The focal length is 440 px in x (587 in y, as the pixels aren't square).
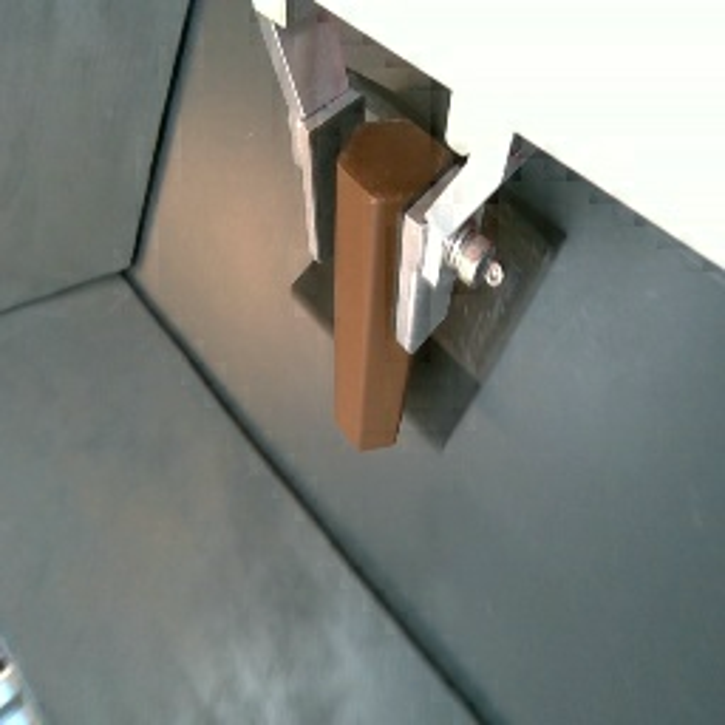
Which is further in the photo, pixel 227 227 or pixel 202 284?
pixel 202 284

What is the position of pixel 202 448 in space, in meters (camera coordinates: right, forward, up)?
(-0.124, 0.360, -0.053)

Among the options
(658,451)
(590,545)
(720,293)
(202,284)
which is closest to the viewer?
(720,293)

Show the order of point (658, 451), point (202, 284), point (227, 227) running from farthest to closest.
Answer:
point (202, 284)
point (227, 227)
point (658, 451)

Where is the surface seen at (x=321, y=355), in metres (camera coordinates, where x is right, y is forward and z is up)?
(-0.024, 0.323, 0.004)

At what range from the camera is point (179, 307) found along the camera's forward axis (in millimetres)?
387

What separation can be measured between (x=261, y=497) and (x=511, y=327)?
211 mm

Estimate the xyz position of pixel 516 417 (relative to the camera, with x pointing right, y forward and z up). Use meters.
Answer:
(0.097, 0.262, -0.025)

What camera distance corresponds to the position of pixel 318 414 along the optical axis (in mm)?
334

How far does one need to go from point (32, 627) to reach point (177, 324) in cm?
20.3

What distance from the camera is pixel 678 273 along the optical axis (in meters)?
0.213

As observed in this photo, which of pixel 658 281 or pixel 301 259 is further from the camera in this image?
pixel 301 259

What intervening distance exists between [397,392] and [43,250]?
368mm

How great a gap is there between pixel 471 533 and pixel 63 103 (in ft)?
1.250

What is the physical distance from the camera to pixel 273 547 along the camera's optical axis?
1.103 feet

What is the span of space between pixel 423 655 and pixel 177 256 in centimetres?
30.9

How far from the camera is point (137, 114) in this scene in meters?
0.345

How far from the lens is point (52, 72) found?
12.71 inches

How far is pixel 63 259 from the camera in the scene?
0.388 m

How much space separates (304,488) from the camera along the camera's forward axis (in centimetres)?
35.4

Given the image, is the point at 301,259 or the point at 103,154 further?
the point at 103,154

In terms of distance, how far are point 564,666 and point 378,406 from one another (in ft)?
0.688

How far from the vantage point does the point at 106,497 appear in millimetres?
350
